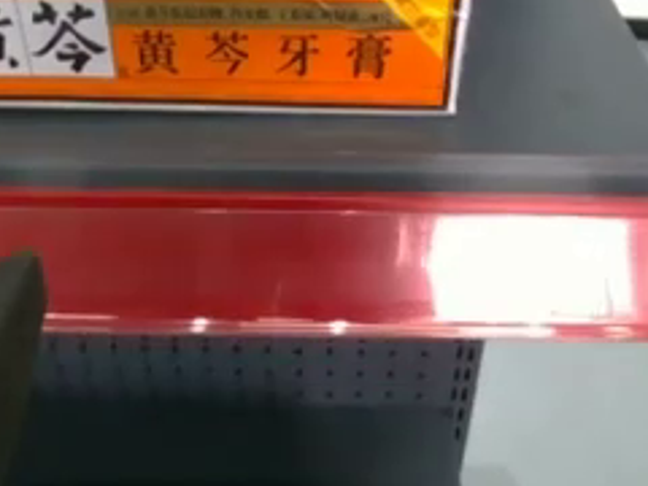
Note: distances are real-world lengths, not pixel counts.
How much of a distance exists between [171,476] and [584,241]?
452mm

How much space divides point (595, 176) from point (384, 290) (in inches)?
2.68

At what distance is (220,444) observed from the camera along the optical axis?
65.4 cm

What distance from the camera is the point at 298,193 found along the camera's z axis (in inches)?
9.95

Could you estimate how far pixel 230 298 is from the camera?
26.1 centimetres

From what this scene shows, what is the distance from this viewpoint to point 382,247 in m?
0.257

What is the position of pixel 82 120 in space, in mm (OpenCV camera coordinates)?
(-73, -36, 268)

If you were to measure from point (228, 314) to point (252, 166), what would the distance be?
0.148ft

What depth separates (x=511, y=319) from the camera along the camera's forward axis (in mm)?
265

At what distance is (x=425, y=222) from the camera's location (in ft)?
0.837

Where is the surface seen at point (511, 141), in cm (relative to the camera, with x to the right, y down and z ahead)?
(5.4, -2.9, 25.9)

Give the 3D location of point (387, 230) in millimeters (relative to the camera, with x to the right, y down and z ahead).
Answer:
(18, -3, 256)

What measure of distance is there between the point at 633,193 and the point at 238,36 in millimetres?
122

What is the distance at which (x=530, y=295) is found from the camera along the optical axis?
0.864 feet

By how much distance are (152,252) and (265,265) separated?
3.3 centimetres

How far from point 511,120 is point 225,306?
4.01 inches

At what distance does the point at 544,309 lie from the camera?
26.5cm

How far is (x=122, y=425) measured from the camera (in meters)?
0.663
